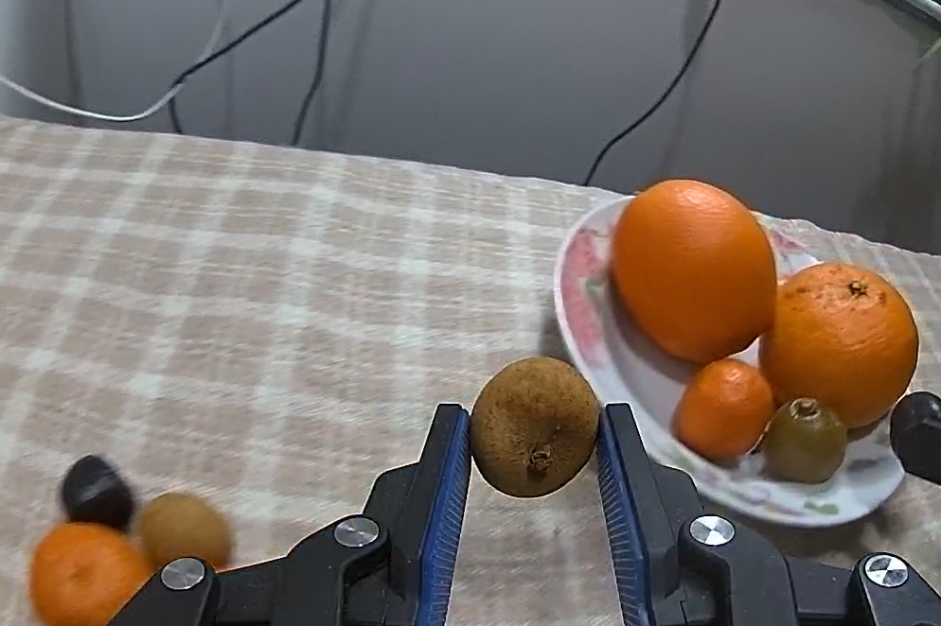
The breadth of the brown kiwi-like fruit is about 2.6 cm.
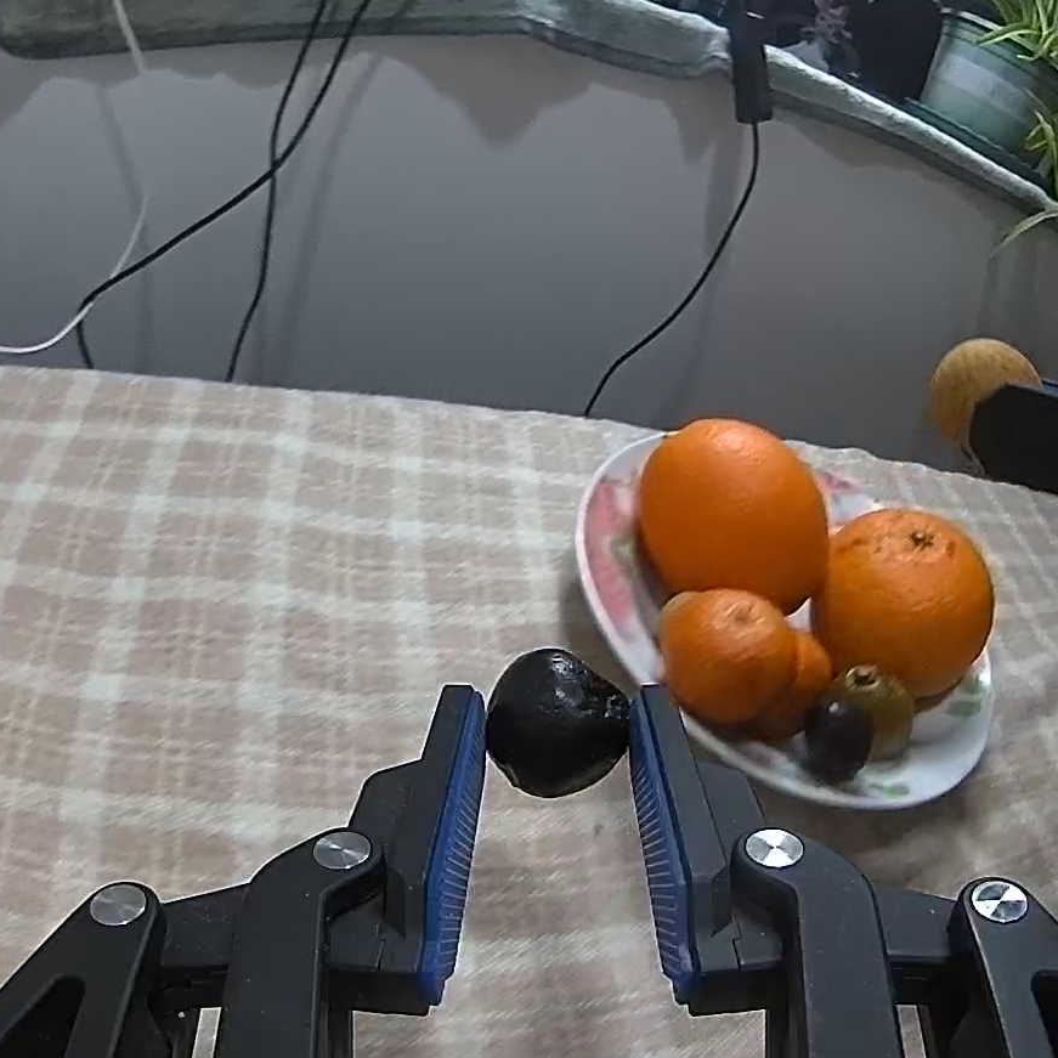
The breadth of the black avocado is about 2.5 cm.
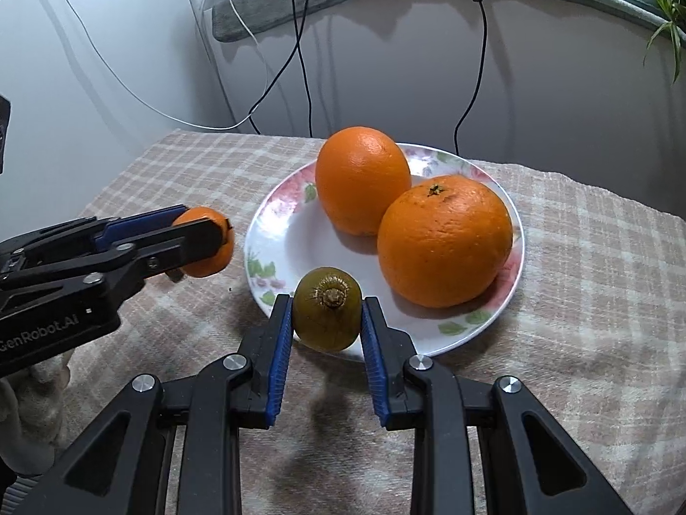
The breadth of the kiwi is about 2.6 cm.
